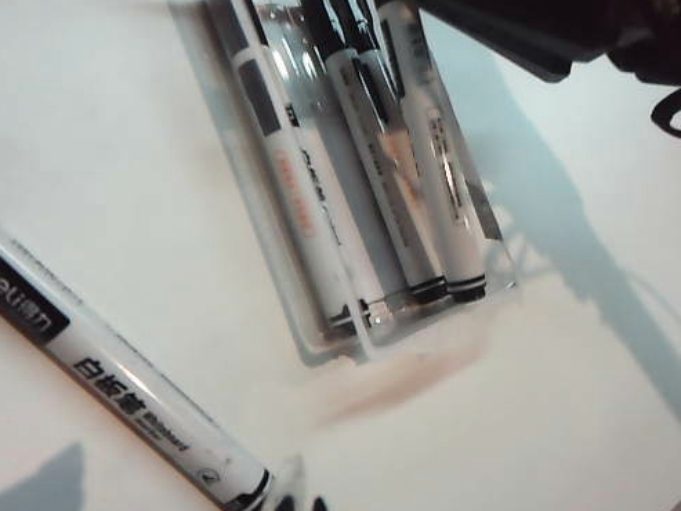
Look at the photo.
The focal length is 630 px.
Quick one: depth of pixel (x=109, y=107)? approximately 21 cm
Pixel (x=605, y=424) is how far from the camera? approximately 33 cm
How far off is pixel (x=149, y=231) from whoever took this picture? approximately 21 cm
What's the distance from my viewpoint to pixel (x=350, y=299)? approximately 22 cm
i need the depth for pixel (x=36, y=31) approximately 20 cm
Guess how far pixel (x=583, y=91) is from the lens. approximately 44 cm
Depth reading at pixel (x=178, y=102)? approximately 23 cm
